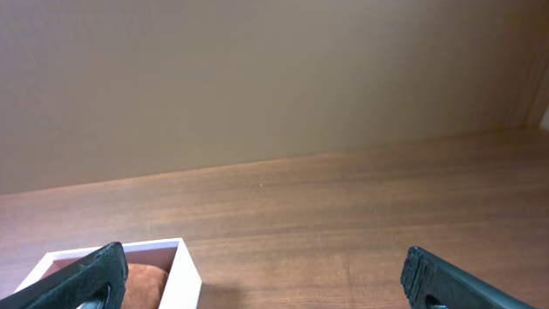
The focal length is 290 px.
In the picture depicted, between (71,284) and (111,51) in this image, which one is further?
(111,51)

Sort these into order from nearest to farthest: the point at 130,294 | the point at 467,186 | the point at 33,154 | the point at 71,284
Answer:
the point at 71,284, the point at 130,294, the point at 467,186, the point at 33,154

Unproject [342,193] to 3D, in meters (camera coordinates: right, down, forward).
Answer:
(0.126, 0.071, 0.525)

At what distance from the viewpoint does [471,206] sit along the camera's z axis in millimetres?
451

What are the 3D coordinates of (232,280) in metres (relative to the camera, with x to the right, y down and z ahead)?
(-0.059, 0.177, 0.397)

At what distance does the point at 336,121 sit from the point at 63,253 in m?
0.527

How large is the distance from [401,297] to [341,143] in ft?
1.200

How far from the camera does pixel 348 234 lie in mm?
438

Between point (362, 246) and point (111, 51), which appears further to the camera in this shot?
point (111, 51)

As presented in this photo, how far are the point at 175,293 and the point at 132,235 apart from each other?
252mm

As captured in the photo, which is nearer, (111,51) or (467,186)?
(467,186)

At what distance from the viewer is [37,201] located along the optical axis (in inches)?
26.11

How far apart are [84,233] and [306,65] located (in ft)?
1.773

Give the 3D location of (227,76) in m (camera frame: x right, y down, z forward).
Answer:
(-0.095, -0.156, 0.567)

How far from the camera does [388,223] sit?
44.6cm

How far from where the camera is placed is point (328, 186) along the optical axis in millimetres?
549

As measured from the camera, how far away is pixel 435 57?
554 millimetres

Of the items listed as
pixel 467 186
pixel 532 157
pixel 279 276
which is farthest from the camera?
pixel 532 157

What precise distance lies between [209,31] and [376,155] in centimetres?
42.2

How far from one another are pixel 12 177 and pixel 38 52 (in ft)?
1.161

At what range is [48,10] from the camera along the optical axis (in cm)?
49.6

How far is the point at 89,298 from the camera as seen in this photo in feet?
0.249

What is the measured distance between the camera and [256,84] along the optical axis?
576mm
